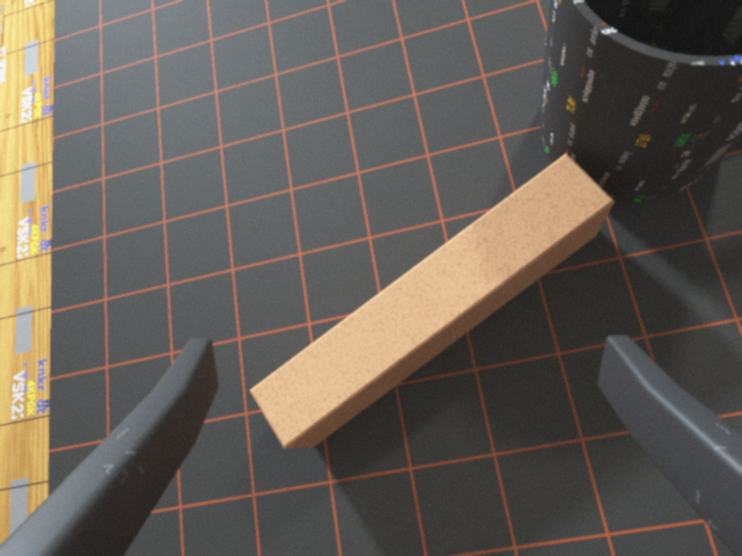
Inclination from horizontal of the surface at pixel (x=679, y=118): 89°
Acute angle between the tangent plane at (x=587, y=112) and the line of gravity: 1°
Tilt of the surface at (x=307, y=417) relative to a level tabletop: 0°
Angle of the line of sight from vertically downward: 20°
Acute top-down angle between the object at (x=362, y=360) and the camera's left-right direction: 35°
